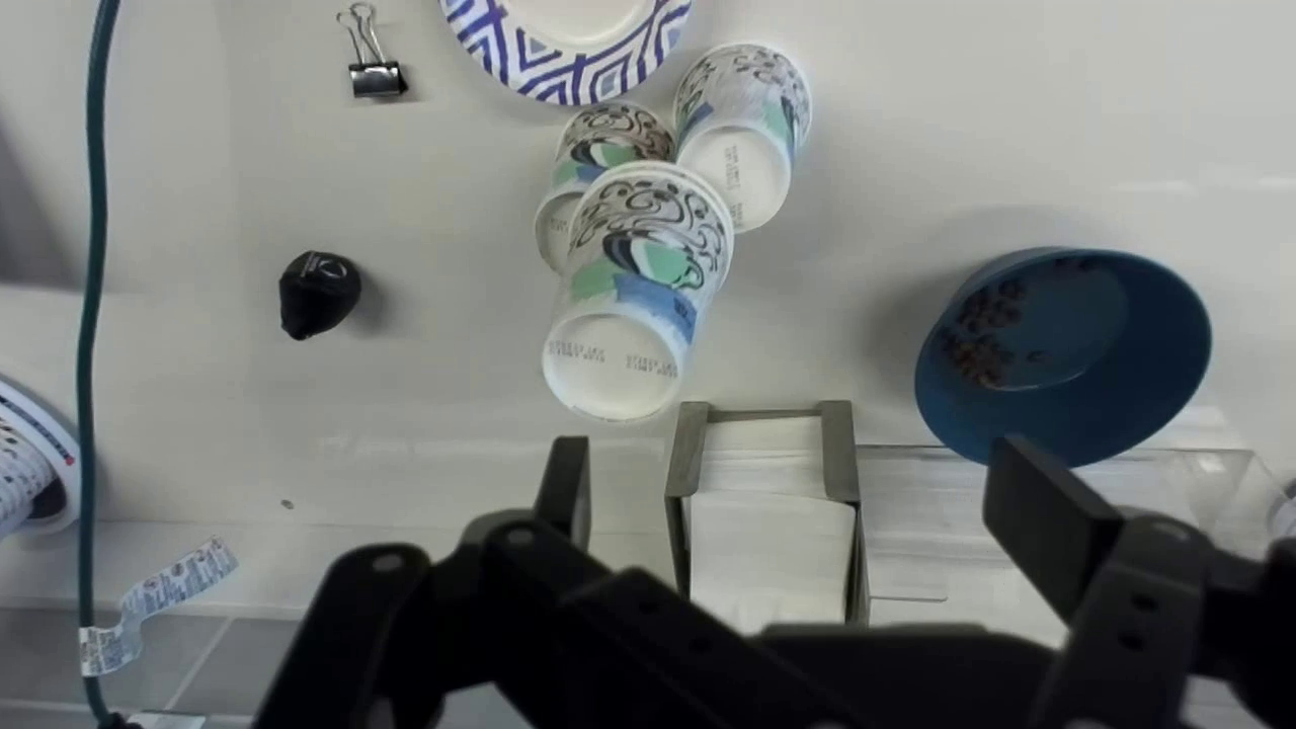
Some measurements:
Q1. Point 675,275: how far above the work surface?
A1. 203 millimeters

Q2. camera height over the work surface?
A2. 487 millimeters

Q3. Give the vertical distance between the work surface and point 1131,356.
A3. 20 millimeters

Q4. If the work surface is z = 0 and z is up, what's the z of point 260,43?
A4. 0 millimeters

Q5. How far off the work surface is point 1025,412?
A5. 24 millimeters

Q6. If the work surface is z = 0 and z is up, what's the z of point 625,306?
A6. 222 millimeters

